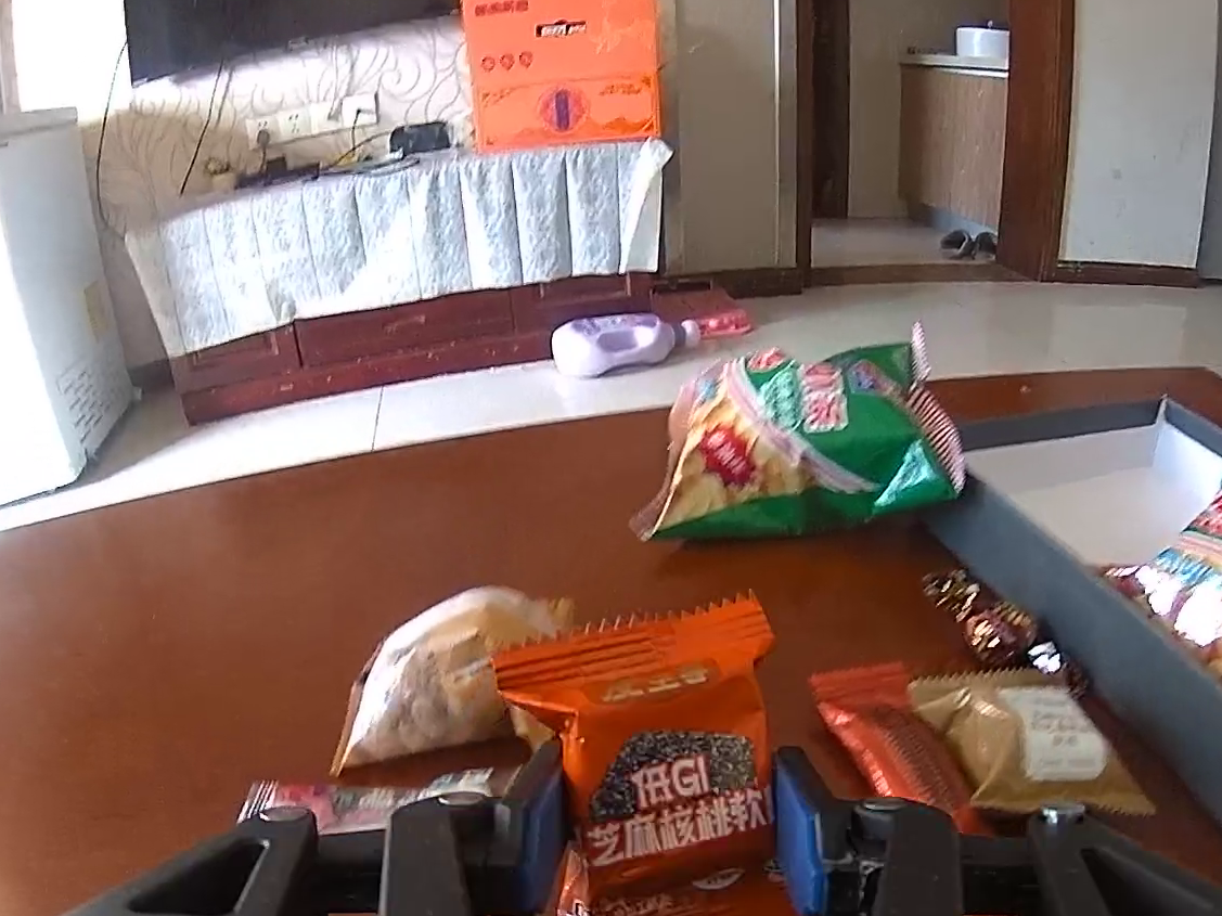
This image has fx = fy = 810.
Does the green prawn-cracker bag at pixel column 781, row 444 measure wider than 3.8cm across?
yes
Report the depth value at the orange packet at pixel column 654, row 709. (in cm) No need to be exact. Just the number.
13
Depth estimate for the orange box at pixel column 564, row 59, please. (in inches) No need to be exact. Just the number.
58
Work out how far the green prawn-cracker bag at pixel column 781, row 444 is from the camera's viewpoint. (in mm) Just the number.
324
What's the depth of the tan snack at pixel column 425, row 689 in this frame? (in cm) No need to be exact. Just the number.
24
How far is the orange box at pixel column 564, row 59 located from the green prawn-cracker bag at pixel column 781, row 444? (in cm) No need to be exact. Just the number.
157
